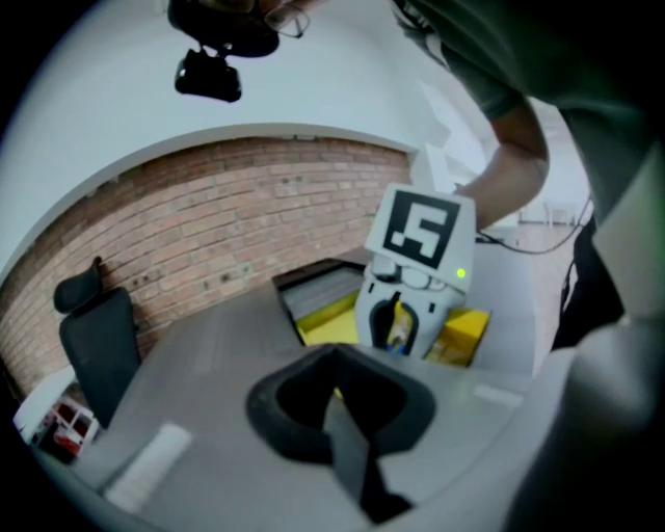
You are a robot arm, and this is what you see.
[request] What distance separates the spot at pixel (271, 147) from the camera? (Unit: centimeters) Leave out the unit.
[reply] 59
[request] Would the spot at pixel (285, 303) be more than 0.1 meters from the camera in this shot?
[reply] Yes.
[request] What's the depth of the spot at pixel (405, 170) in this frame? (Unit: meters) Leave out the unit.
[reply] 1.11
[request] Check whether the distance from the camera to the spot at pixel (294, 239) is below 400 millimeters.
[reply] No.
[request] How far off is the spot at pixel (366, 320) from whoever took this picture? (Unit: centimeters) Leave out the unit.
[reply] 17
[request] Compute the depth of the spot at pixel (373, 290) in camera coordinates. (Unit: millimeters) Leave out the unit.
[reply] 172
